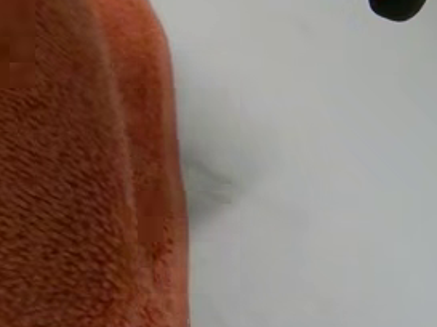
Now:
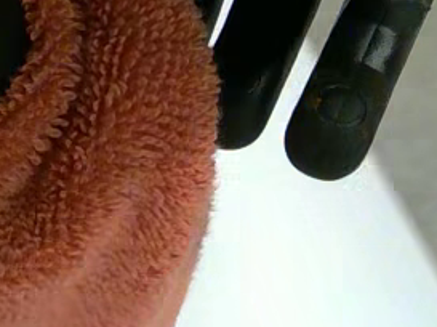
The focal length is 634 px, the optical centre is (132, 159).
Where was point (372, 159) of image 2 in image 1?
out of view
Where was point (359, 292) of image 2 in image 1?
out of view
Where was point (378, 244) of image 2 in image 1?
out of view
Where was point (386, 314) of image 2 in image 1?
out of view
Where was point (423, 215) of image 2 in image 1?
out of view
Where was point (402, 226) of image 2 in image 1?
out of view
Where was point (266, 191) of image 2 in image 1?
out of view
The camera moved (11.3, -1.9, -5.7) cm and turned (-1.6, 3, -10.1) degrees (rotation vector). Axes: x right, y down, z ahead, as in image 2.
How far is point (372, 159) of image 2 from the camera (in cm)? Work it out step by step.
Match in image 1: out of view, so can't triangulate
Depth by eye ≈ 67.2 cm
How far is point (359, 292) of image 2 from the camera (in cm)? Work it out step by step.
Match in image 1: out of view, so can't triangulate
Depth by eye ≈ 53.4 cm
